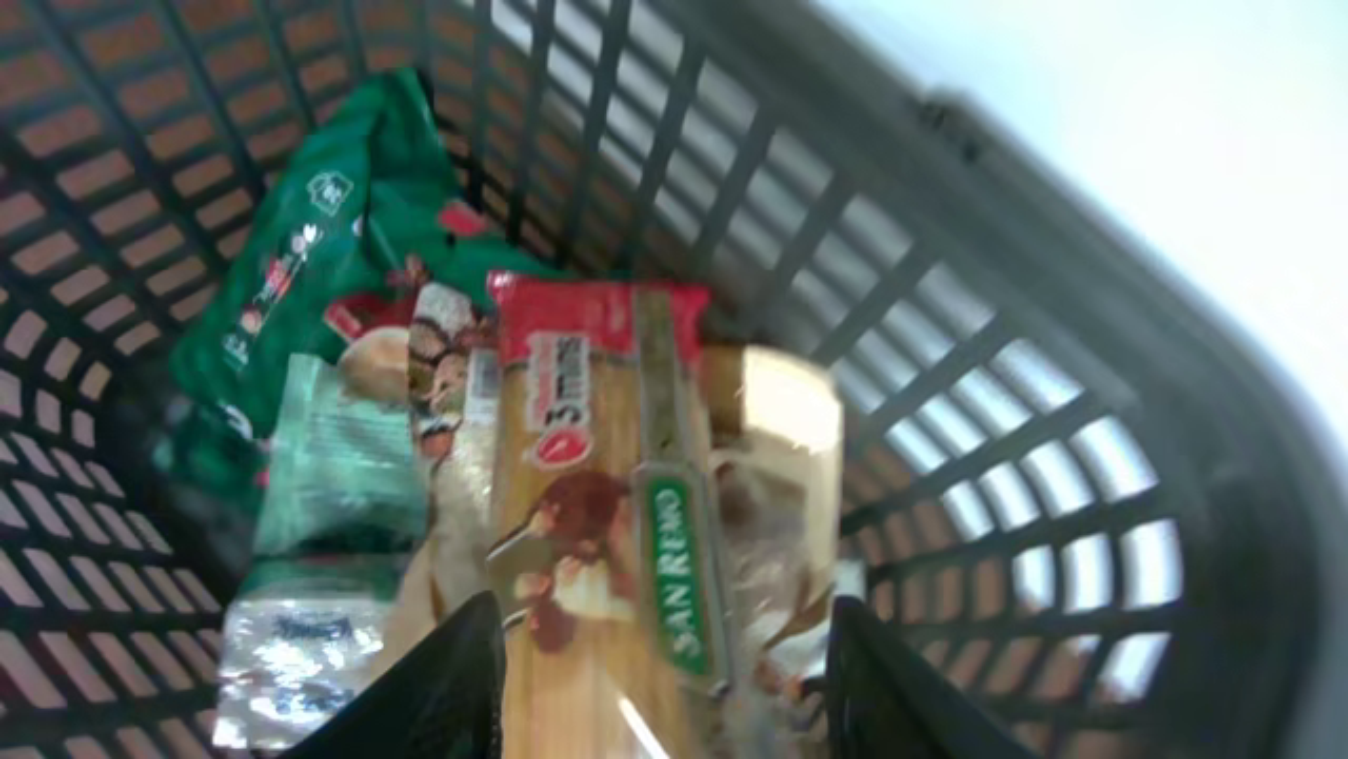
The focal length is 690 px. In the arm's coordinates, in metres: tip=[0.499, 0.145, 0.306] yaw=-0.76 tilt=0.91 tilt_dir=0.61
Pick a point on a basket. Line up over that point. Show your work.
Basket: at (1092, 523)
Going straight down, the gripper lands at: (575, 665)
Error right in the image ≈ 0.170 m
Error up in the image ≈ 0.047 m
Image right, in the arm's axes = (cos(yaw), sin(yaw)) = (cos(-0.76), sin(-0.76)) = (0.725, -0.689)
Image up, in the arm's axes = (-sin(yaw), cos(yaw)) = (0.689, 0.725)
Move = error right × image right + error up × image up = 0.170 × (0.725, -0.689) + 0.047 × (0.689, 0.725) = (0.156, -0.083) m
Goal = tip + move = (0.499, 0.145) + (0.156, -0.083) = (0.655, 0.062) m
Distance to move = √(0.156² + (-0.083)²) = 0.177 m
Already lined up (within 0.02 m)? 0.177 ≥ 0.02, so no
